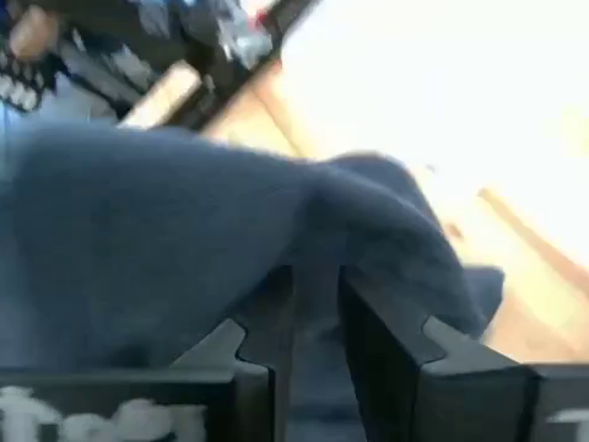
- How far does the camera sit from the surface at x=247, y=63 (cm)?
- It's about 58.0 cm away.
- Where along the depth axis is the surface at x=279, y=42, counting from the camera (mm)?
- 578 mm from the camera.
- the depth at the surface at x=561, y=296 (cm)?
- Depth: 30.9 cm.
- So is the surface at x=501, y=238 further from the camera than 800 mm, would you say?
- no
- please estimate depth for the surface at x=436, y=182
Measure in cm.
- Approximately 38.9 cm.
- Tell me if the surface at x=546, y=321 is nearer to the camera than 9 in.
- no
